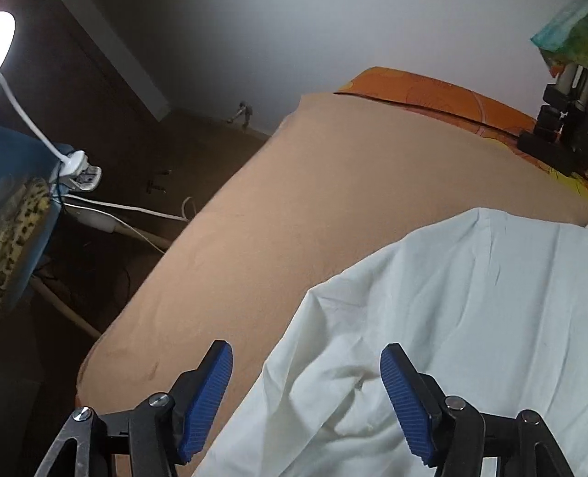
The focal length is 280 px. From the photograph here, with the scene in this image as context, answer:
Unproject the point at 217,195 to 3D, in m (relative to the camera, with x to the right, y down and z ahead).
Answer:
(-0.085, -0.049, 0.305)

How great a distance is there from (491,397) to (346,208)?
184mm

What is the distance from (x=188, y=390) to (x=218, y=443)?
0.13 m

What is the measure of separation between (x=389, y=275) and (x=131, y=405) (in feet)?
0.87

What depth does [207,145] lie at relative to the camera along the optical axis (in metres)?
0.95

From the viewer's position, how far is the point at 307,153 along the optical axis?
289 mm

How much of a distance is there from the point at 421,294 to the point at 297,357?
0.286 feet

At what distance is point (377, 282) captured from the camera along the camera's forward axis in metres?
0.17

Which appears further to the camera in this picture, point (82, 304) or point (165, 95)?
point (165, 95)

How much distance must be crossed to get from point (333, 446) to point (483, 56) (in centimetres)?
40.9

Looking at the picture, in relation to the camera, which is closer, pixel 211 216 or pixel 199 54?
pixel 211 216

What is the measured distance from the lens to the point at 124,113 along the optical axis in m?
1.06

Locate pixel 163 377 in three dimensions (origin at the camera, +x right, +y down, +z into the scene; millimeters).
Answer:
(-120, 122, 215)

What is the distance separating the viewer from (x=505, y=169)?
205 millimetres

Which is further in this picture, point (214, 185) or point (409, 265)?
point (214, 185)

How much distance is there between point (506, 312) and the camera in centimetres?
14.6

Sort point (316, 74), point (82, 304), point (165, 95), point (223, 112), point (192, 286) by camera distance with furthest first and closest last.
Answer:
point (165, 95)
point (223, 112)
point (82, 304)
point (316, 74)
point (192, 286)

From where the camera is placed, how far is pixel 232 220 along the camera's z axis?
0.902 feet

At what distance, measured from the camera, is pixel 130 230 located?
0.61 meters

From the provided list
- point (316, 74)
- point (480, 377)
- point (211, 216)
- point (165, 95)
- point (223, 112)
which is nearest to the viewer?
point (480, 377)

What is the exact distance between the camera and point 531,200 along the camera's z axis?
182mm

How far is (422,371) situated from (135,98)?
4.800ft

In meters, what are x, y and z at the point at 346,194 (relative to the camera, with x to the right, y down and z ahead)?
(0.046, -0.039, 0.246)
